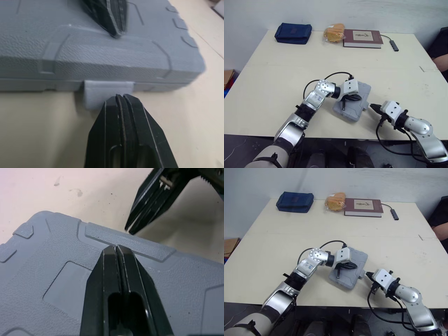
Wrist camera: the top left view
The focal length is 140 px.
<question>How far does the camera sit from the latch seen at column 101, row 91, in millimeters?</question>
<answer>93 millimeters from the camera.</answer>
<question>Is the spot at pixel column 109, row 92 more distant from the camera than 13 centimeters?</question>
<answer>no</answer>
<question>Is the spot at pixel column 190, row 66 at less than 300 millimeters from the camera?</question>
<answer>yes</answer>
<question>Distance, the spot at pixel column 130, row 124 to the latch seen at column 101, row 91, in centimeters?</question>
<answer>Looks like 3.7 centimeters.</answer>
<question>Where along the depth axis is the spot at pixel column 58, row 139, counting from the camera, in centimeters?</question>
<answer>9.0 centimeters, roughly.</answer>
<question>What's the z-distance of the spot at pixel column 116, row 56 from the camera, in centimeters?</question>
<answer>Somewhere near 9.2 centimeters.</answer>
